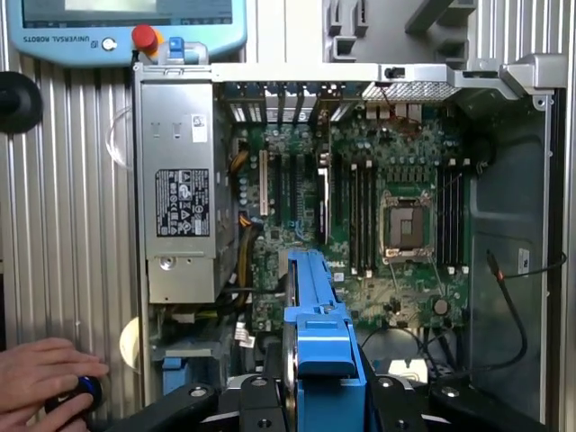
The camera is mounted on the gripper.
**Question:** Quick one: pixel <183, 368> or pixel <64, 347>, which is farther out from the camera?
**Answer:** pixel <64, 347>

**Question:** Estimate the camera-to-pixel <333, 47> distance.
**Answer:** roughly 18.1in

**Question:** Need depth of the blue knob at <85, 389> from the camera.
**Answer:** roughly 18.5in

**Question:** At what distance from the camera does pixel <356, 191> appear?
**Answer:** roughly 18.4in

